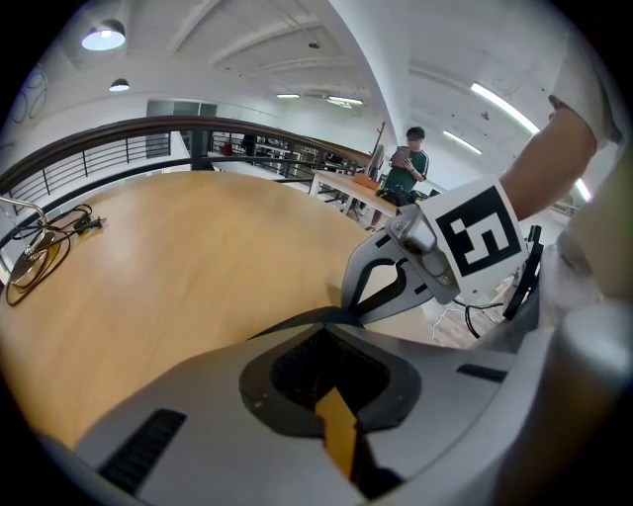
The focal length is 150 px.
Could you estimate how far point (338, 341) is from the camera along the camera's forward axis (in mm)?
88

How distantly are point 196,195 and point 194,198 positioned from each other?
21 millimetres

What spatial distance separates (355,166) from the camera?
2.633 meters

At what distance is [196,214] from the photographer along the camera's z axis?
26.0 centimetres

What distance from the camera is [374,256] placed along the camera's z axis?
15.3cm

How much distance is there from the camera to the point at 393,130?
115.12 inches

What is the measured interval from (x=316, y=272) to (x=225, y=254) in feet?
0.496

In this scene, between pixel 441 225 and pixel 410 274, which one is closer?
pixel 441 225

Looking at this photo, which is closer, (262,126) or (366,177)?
(262,126)

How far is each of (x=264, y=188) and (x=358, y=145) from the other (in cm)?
584.6

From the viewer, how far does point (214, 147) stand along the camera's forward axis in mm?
3855

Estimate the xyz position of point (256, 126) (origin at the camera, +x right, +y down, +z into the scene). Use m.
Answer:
(-0.407, -0.814, 0.752)

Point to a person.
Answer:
(402, 178)

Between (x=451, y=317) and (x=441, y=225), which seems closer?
(x=441, y=225)

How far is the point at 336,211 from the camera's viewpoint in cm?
51.0

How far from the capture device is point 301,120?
455.4cm

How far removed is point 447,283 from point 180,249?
348 millimetres

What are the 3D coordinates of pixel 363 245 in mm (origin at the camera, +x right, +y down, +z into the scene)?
(48, -8, 158)

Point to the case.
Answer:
(288,321)
